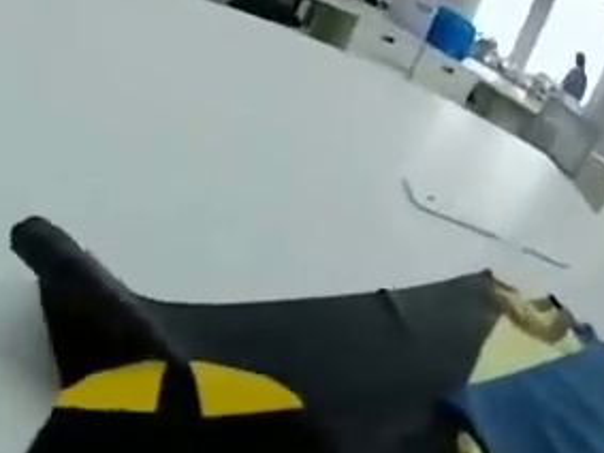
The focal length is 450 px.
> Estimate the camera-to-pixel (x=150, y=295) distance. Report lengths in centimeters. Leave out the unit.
22.1
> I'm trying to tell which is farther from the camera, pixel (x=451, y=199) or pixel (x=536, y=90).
pixel (x=536, y=90)
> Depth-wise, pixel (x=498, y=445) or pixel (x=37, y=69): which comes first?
pixel (x=498, y=445)
